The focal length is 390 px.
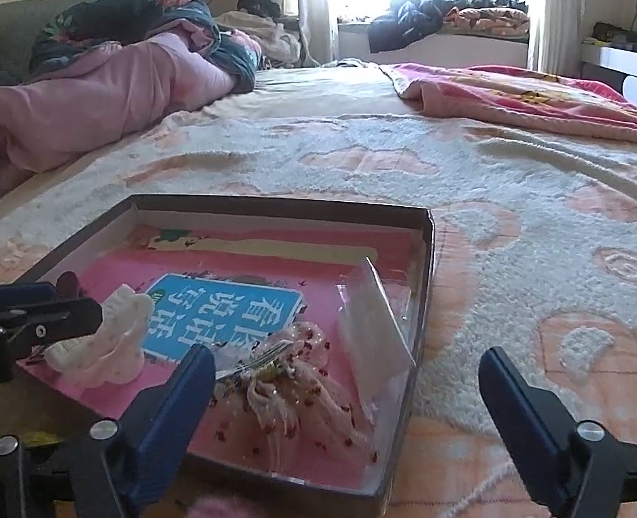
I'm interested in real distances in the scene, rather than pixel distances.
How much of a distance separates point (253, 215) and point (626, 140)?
74.9 cm

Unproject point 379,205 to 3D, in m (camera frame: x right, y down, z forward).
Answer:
(0.048, -0.042, 0.300)

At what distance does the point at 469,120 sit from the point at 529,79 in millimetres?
853

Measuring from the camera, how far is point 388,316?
0.610 feet

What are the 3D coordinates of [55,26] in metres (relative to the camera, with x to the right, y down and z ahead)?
(-0.859, -0.725, 0.835)

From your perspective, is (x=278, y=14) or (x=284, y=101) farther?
(x=278, y=14)

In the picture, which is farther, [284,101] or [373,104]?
[284,101]

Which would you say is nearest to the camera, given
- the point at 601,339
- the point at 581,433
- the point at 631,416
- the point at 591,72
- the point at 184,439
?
the point at 581,433

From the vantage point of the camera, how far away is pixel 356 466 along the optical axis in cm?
15.1

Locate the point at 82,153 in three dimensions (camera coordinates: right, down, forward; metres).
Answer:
(-0.517, -0.223, 0.696)

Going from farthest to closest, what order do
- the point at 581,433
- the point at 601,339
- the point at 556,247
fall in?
the point at 556,247, the point at 601,339, the point at 581,433

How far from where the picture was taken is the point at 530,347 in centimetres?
20.6

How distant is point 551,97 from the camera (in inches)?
32.54

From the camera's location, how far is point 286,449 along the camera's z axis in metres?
0.14

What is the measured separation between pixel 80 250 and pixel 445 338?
318 millimetres

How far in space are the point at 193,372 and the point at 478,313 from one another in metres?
0.20

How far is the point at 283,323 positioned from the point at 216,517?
0.470 feet

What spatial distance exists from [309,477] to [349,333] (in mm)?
87

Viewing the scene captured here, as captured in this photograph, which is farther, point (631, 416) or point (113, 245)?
point (113, 245)

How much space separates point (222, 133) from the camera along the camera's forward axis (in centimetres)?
67.5

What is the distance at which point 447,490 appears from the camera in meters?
0.14

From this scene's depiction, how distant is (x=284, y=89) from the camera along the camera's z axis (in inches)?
43.10

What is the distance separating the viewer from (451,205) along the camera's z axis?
377 millimetres
